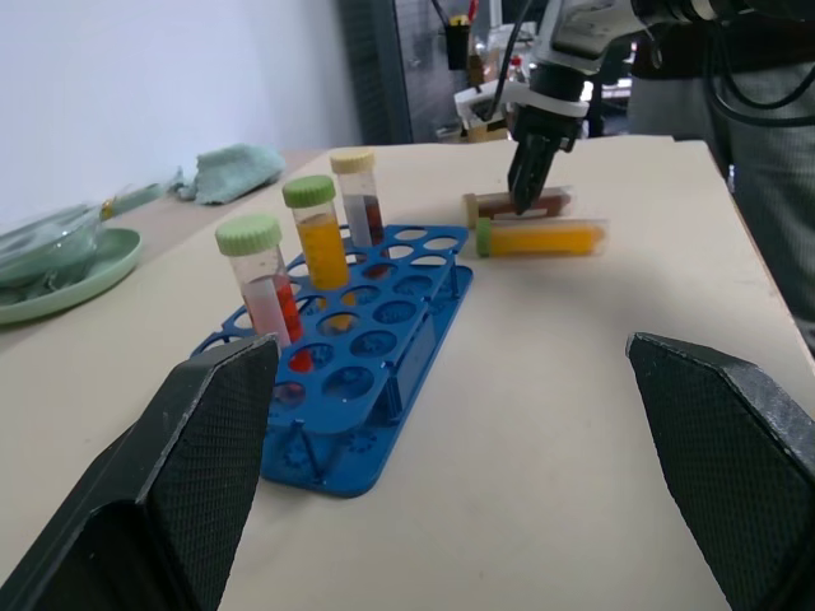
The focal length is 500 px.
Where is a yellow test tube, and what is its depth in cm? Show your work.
Location: (576, 238)
Edges: (476, 237), (604, 237)
Span in the image = 604 - 476 = 128 px
True span ≈ 11.1 cm
Distance = focal length * true span / span in the image = 500 * 11.1 / 128 = 43.4 cm
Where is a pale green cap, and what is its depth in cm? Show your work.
Location: (250, 234)
Edges: (218, 243), (280, 225)
Span in the image = sqrt((280 - 218)^2 + (243 - 225)^2) = 65 px
True span ≈ 3.3 cm
Distance = focal length * true span / span in the image = 500 * 3.3 / 65 = 25.4 cm
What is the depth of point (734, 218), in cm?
46.7
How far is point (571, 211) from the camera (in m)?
0.519
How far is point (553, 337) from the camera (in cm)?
34.4
